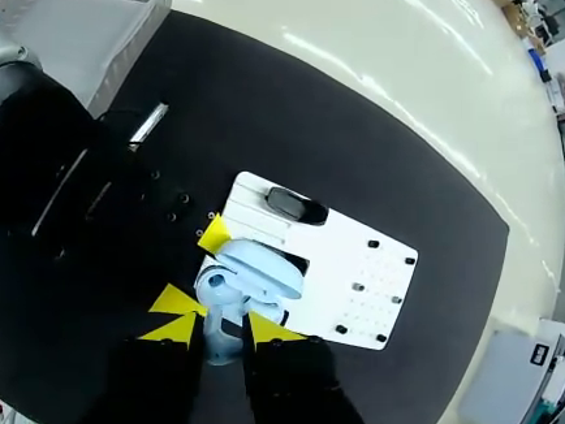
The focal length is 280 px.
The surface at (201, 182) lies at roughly 29.7 centimeters from the camera.
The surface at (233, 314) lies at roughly 13.0 centimeters from the camera.
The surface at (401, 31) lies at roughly 44.1 centimeters from the camera.
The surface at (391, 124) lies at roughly 39.6 centimeters from the camera.
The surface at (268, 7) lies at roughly 34.5 centimeters from the camera.
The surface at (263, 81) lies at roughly 32.9 centimeters from the camera.
